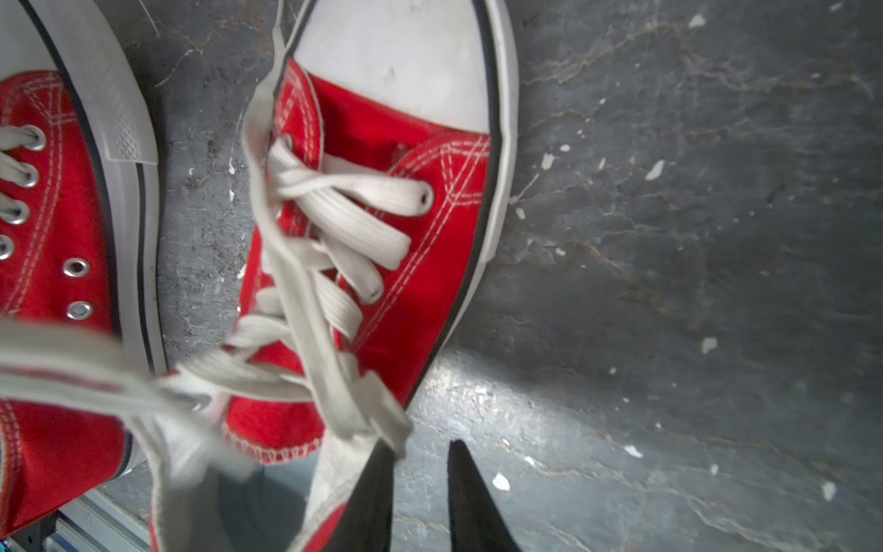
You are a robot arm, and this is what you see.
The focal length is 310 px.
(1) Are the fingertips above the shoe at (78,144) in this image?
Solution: no
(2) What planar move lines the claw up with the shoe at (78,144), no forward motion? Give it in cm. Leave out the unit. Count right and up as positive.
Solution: -16, 7
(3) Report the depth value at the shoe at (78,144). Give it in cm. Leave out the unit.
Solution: 14
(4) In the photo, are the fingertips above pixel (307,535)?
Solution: yes
